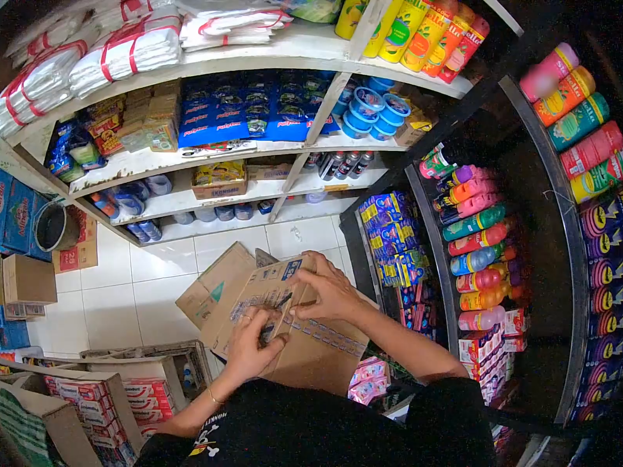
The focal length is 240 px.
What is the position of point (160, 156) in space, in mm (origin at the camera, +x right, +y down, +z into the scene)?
(-411, -220, 548)

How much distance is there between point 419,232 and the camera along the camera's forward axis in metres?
1.08

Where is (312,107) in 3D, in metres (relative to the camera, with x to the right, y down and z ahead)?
(0.015, -0.393, 0.680)

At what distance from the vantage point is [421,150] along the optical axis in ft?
3.43

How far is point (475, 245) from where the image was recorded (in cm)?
63.9

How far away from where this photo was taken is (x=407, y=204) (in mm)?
1143

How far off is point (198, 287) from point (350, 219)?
3.088 ft

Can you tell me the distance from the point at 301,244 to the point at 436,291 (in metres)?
0.80

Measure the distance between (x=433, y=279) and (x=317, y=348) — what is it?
94.6 centimetres

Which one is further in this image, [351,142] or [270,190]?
[270,190]

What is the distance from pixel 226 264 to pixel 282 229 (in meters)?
0.38

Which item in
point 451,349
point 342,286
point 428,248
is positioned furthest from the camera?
point 428,248

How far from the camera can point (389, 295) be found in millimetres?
1142

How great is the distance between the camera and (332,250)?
1.43 m

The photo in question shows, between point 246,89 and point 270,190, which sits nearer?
point 246,89

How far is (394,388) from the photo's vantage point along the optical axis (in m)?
1.11

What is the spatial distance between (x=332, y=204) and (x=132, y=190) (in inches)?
42.89

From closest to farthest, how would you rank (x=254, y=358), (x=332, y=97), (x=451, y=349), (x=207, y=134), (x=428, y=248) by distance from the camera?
(x=254, y=358) → (x=332, y=97) → (x=207, y=134) → (x=451, y=349) → (x=428, y=248)

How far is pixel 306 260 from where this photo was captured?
0.43 metres

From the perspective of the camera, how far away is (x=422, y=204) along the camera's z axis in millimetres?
798

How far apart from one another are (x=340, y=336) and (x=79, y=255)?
1.59 m

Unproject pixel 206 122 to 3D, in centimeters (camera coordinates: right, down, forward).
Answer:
(-29.0, -32.4, 58.9)
